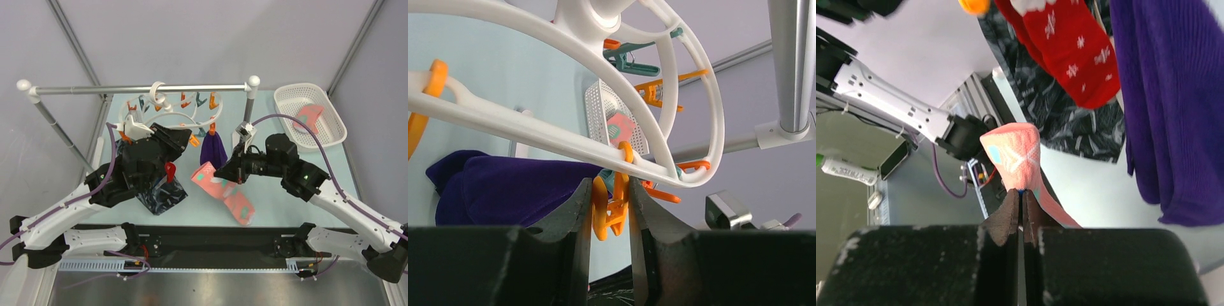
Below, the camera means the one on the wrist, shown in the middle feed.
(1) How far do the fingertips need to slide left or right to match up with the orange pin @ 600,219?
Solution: left 0.3 cm
